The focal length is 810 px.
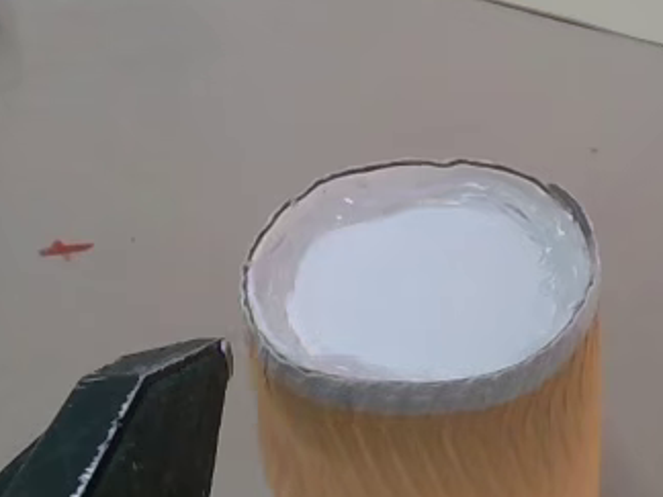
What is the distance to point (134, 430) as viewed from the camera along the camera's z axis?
0.071 metres

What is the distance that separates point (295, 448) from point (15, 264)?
17.2 centimetres

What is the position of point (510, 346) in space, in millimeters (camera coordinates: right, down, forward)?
(26, 14, 113)

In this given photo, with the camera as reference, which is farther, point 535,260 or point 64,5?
point 64,5

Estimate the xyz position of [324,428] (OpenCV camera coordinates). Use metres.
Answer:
(-0.001, 0.027, 0.118)

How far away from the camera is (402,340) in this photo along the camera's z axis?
0.387 feet

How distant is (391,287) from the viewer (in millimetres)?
128

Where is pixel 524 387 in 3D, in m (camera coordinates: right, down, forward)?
(0.028, 0.020, 0.112)

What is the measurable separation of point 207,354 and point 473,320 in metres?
0.039

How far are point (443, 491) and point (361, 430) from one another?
0.68 inches

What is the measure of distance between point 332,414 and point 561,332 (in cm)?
3.5

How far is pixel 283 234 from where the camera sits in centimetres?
13.9

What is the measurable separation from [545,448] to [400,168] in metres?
0.057

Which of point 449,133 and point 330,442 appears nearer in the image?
point 330,442

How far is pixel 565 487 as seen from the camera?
0.430 feet

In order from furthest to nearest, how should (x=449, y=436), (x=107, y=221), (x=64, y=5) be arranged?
1. (x=64, y=5)
2. (x=107, y=221)
3. (x=449, y=436)

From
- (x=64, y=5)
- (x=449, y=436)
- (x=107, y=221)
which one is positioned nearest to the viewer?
(x=449, y=436)

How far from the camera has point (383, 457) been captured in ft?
0.383

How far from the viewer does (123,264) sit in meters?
0.263

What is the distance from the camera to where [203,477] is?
0.321 feet

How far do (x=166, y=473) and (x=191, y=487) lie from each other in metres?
0.012

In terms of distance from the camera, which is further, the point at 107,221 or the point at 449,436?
the point at 107,221

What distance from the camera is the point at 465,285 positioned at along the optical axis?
12.6 cm
